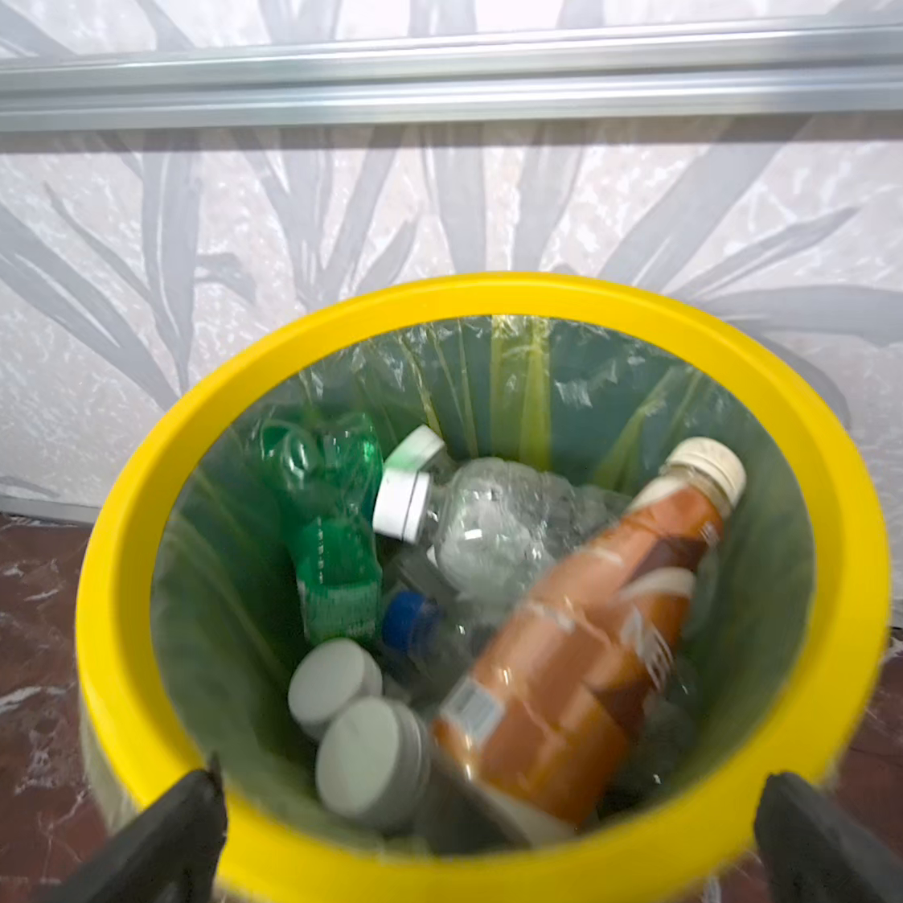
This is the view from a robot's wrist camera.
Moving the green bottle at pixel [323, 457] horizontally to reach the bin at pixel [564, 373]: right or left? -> right
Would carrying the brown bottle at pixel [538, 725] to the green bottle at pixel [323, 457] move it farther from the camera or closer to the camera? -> farther
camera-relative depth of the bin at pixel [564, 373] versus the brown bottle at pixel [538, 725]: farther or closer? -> farther
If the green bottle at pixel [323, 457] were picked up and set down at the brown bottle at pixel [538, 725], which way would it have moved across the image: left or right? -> right
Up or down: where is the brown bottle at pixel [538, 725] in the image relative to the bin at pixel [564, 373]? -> down
